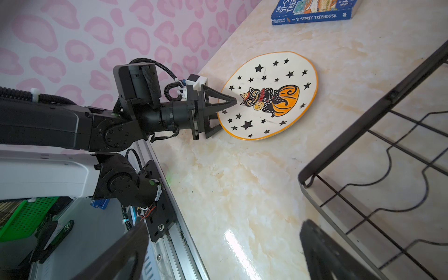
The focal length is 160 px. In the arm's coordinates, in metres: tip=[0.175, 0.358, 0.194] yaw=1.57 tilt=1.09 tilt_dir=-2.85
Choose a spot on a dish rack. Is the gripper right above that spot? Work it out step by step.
Dish rack: pixel (374, 183)
Where the gripper would land: (282, 236)
Offset right in the image ~ 0.130 m
Offset up in the image ~ 0.055 m
Image right, in the arm's axes = (cos(yaw), sin(yaw)) = (cos(1.57), sin(1.57)) = (0.001, 1.000)
Image up, in the arm's axes = (-sin(yaw), cos(yaw)) = (-1.000, 0.001)
Move = offset right * image right + offset up * image up = 0.130 * (0.001, 1.000) + 0.055 * (-1.000, 0.001) = (-0.055, 0.130) m
Goal = tip + move = (0.175, 0.358) + (-0.055, 0.130) = (0.120, 0.488) m
Length of the move = sqrt((-0.055)**2 + 0.130**2) = 0.141 m
Lined up (within 0.02 m)? 0.141 >= 0.02, so no
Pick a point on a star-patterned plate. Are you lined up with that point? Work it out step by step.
Star-patterned plate: pixel (273, 85)
Where the gripper would land: (282, 236)
Offset right in the image ~ 0.037 m, after correcting for the viewing angle (in raw pixels, the point is left of the landing spot)
Offset up in the image ~ 0.274 m
Image right, in the arm's axes = (cos(yaw), sin(yaw)) = (cos(1.57), sin(1.57)) = (0.001, 1.000)
Image up, in the arm's axes = (-sin(yaw), cos(yaw)) = (-1.000, 0.001)
Move = offset right * image right + offset up * image up = 0.037 * (0.001, 1.000) + 0.274 * (-1.000, 0.001) = (-0.274, 0.037) m
Goal = tip + move = (0.175, 0.358) + (-0.274, 0.037) = (-0.099, 0.395) m
Length of the move = sqrt((-0.274)**2 + 0.037**2) = 0.276 m
Lined up (within 0.02 m)? 0.276 >= 0.02, so no
